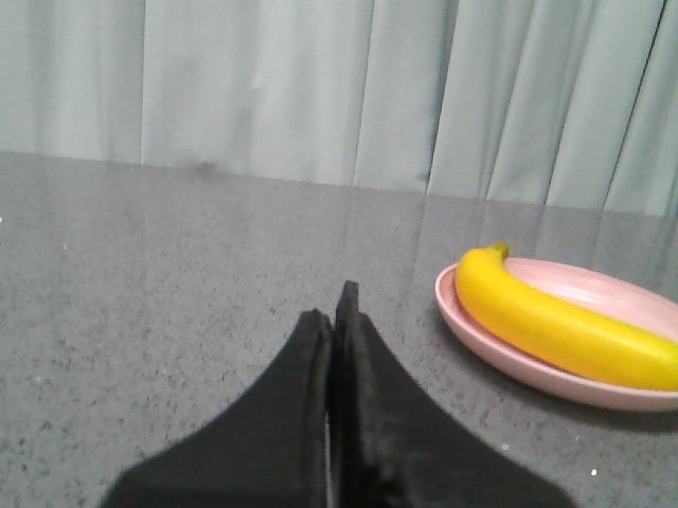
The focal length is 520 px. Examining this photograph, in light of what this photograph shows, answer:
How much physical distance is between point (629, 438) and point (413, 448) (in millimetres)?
283

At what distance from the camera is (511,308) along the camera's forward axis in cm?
35.5

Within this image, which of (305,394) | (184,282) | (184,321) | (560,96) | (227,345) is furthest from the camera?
(560,96)

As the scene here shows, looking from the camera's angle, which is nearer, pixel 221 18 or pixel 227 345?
pixel 227 345

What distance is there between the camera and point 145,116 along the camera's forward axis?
757 millimetres

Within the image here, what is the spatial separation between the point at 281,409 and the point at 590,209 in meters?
0.853

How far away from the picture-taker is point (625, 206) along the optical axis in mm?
828

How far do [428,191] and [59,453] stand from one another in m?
0.648

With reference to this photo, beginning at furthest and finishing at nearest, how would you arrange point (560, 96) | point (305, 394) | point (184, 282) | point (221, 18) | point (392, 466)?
1. point (560, 96)
2. point (221, 18)
3. point (184, 282)
4. point (305, 394)
5. point (392, 466)

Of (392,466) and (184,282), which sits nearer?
(392,466)

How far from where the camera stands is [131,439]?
24.8cm

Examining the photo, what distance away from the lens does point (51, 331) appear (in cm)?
32.9

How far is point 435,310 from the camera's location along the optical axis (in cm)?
41.8

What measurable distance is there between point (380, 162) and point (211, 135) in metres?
0.255

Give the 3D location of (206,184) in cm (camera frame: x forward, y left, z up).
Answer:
(72.6, 18.7, 6.4)

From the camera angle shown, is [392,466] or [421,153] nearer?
[392,466]

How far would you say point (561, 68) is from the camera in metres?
0.755

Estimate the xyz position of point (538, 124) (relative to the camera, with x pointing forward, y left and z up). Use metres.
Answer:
(0.780, -0.297, 0.159)

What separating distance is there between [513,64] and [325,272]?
0.474 metres

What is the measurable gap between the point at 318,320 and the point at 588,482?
0.212 meters

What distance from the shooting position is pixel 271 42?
2.382ft

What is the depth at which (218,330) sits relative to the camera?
1.152 feet

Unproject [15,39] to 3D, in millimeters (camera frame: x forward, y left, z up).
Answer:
(709, 440, 259)
